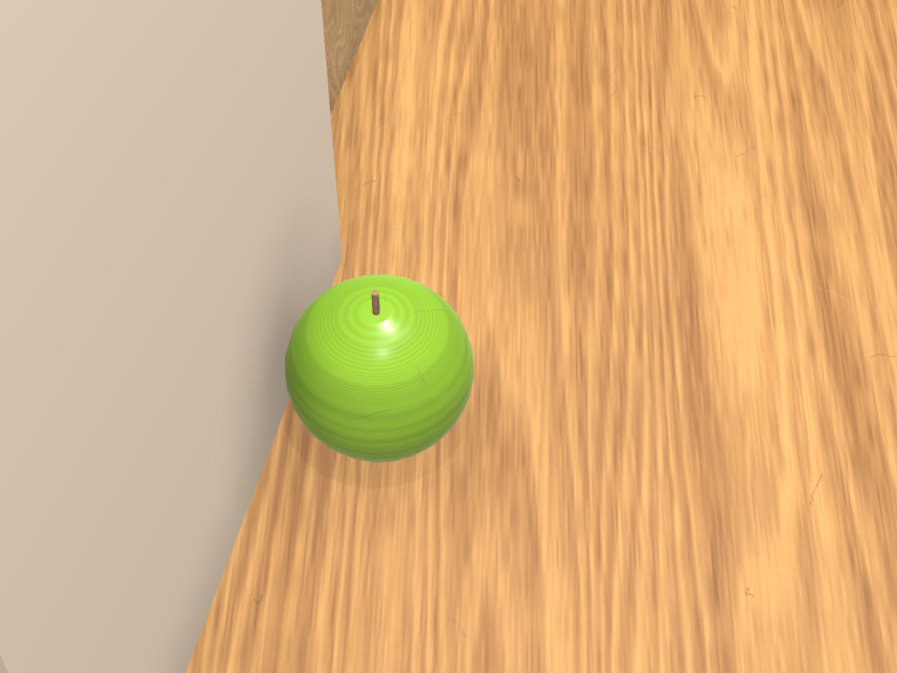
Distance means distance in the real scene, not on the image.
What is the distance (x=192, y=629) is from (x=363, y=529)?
0.070 metres

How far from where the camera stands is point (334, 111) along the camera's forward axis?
2.317 ft

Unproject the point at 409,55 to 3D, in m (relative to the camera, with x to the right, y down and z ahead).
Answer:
(-0.017, -0.122, 0.728)

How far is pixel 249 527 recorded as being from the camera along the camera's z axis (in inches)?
22.72

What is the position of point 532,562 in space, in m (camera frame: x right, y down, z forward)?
(0.028, 0.076, 0.568)

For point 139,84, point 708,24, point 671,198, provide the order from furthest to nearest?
point 708,24, point 671,198, point 139,84

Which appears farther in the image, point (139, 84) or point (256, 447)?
point (256, 447)

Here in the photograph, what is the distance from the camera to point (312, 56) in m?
0.557

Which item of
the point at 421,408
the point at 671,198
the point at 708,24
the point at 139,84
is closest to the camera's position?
the point at 139,84

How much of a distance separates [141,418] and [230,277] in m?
0.072

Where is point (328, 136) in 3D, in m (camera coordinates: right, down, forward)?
(-0.043, -0.071, 0.598)

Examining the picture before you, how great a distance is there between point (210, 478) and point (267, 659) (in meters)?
0.064

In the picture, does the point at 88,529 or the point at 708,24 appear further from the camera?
the point at 708,24

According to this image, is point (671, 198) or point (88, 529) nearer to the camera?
point (88, 529)

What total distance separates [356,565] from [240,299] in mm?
104

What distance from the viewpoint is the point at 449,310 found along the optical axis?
0.573 metres

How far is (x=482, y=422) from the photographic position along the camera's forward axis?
0.605 metres

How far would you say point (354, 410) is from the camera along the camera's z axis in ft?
1.816

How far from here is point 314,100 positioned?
57.0 centimetres

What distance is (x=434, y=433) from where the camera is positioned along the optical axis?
568mm

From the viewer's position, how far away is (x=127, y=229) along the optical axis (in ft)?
1.365

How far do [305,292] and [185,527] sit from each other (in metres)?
0.123

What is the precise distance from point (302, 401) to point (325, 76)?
0.370 ft
